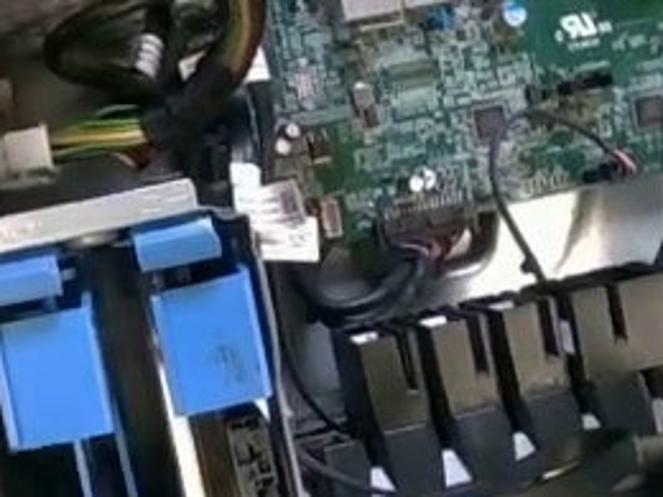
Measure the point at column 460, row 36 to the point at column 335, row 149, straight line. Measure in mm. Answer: That's roughly 59 mm.
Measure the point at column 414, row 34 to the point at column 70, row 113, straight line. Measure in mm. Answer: That's roughly 121 mm.
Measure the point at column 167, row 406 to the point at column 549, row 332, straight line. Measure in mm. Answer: That's roughly 124 mm.
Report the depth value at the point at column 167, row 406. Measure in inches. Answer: It's roughly 8.3 in from the lens.
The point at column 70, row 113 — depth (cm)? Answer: Its depth is about 33.0 cm.
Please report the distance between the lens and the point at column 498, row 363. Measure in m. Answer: Its depth is about 0.290 m.
